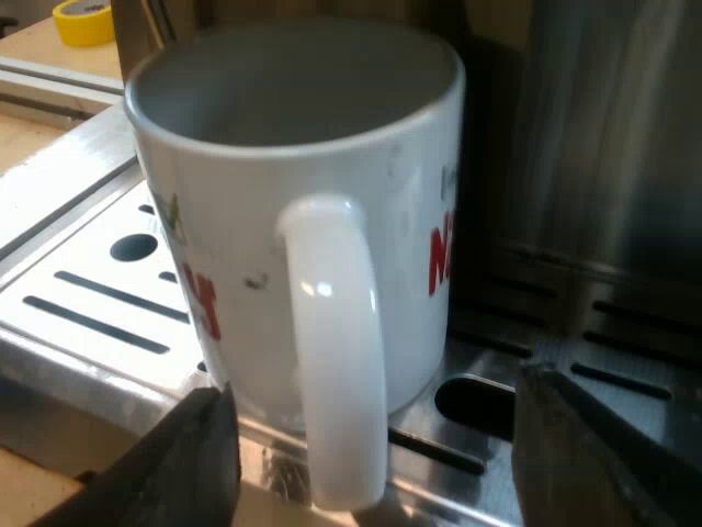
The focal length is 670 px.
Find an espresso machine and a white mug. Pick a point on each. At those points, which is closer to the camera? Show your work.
Espresso machine: pixel (576, 275), depth: about 25.3 cm
White mug: pixel (274, 240), depth: about 15.2 cm
Depths: 15.2 < 25.3
Closer to the camera: white mug
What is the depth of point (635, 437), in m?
0.095
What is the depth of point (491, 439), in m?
0.196
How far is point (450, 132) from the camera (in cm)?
16.0
